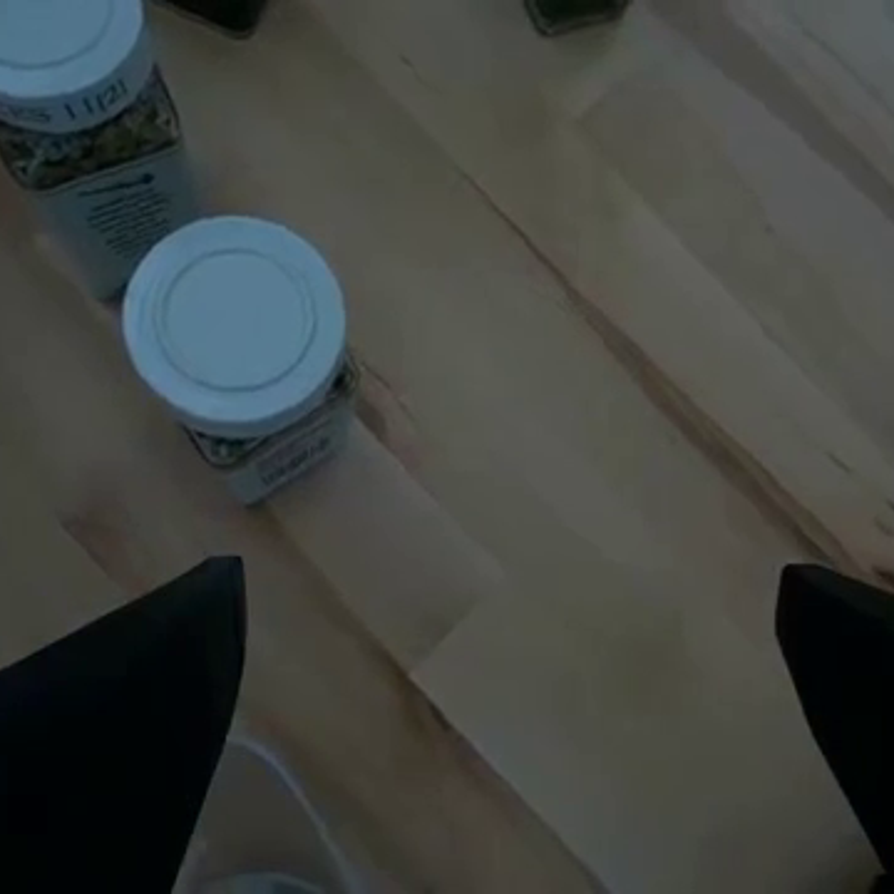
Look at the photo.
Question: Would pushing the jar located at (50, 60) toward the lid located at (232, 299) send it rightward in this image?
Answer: Yes

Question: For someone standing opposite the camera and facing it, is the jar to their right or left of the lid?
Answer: Right

